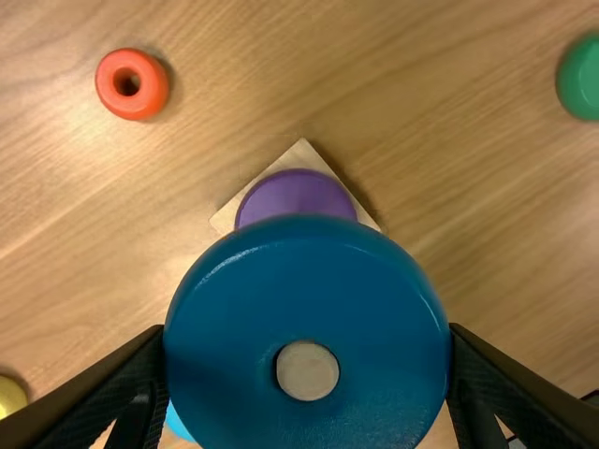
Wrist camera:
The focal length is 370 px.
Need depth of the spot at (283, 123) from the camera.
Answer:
25.1 centimeters.
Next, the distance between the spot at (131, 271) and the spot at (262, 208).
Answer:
12.0 centimeters.
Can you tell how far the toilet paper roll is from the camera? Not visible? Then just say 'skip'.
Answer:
skip
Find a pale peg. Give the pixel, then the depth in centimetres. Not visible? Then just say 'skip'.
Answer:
(307, 370), 8.2 centimeters
